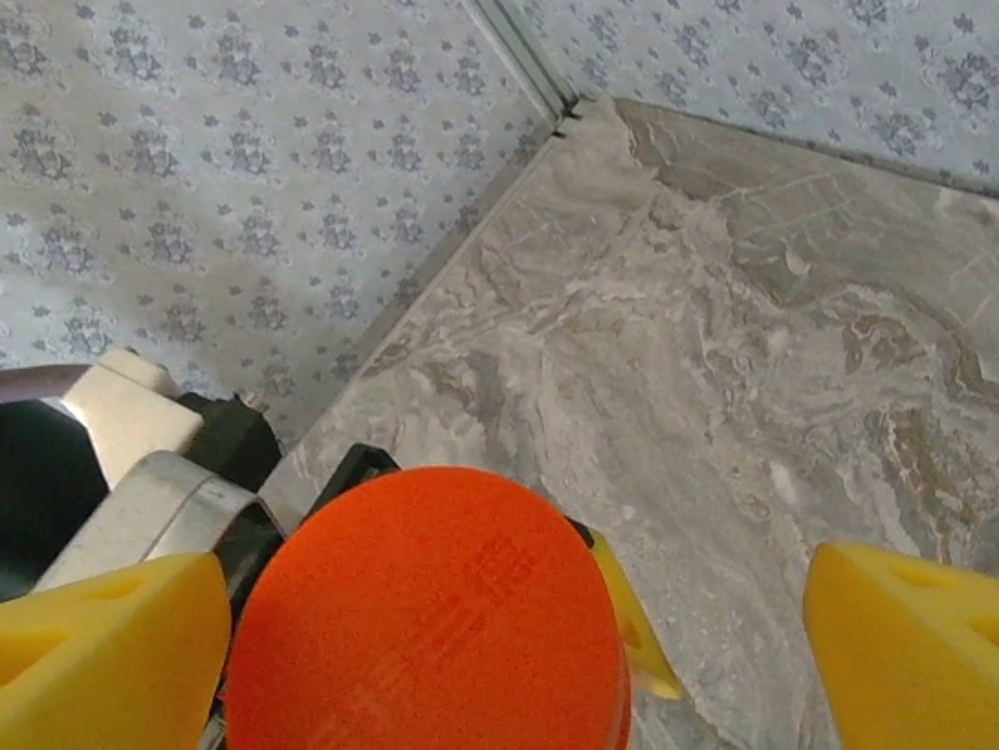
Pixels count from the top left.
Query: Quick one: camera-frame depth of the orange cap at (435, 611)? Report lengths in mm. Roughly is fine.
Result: 87 millimeters
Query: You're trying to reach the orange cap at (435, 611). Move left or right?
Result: left
